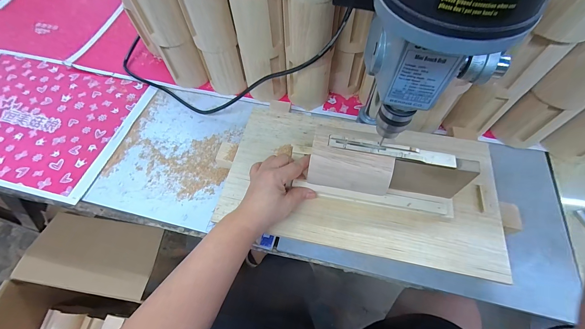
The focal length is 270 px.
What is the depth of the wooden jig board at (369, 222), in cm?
35.8
